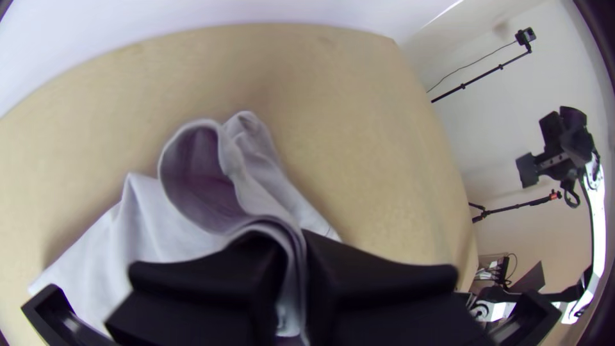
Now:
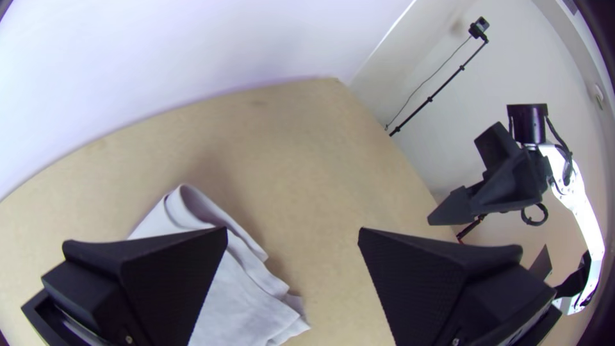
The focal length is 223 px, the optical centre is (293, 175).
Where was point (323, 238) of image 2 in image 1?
[379, 194]
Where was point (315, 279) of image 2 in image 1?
[368, 237]
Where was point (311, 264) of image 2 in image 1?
[367, 220]
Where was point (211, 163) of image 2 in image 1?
[275, 88]
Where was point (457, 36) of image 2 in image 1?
[501, 37]
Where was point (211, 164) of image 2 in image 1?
[275, 90]
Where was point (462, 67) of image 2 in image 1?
[501, 66]
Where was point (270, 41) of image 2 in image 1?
out of view
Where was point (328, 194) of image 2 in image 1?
[387, 149]
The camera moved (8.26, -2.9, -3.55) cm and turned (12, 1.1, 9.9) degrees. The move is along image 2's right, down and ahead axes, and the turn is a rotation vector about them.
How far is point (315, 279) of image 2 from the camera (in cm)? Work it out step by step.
Same point in image 1: (368, 237)
Lens distortion: too large to triangulate
Estimated depth ≈ 29.7 cm
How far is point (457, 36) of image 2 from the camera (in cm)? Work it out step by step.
Same point in image 1: (501, 37)
Lens distortion: too large to triangulate
Estimated depth ≈ 101.7 cm
